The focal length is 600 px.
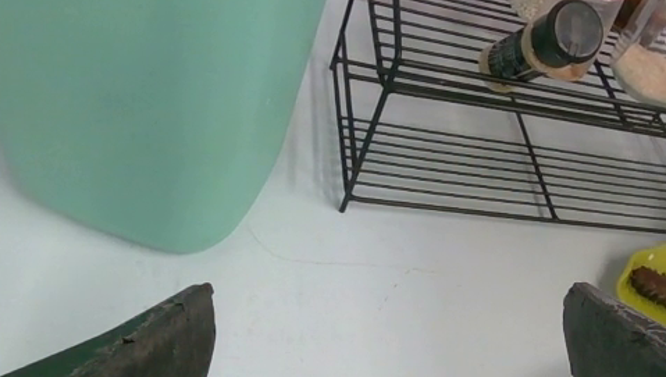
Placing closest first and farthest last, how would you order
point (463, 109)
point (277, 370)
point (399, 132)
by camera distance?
point (277, 370)
point (399, 132)
point (463, 109)

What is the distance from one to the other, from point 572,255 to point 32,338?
1.493ft

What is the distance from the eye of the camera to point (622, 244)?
58.3cm

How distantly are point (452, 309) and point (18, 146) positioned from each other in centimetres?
34.0

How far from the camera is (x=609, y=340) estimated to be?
11.0 cm

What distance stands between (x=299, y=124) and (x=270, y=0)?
0.287 metres

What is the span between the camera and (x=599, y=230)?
0.589m

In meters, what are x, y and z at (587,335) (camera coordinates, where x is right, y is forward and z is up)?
(0.055, 0.123, -0.032)

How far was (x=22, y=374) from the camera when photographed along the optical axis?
9.4 cm

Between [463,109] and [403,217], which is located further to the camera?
[463,109]

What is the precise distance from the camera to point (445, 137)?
0.623 metres

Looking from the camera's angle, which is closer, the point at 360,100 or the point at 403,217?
the point at 403,217

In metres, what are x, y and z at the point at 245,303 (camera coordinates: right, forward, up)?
(-0.064, 0.453, -0.087)

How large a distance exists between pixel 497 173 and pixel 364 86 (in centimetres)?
16.6

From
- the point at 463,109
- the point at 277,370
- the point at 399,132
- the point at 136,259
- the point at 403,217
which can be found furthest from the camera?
the point at 463,109

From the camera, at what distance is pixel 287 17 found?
0.329 m

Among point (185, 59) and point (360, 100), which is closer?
point (185, 59)

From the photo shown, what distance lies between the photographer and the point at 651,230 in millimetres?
603

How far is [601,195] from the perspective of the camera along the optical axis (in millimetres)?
622

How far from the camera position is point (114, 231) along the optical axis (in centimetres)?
45.6

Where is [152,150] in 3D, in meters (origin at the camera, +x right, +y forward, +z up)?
(-0.107, 0.374, 0.022)

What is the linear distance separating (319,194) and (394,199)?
70mm

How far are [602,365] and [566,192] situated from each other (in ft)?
1.754
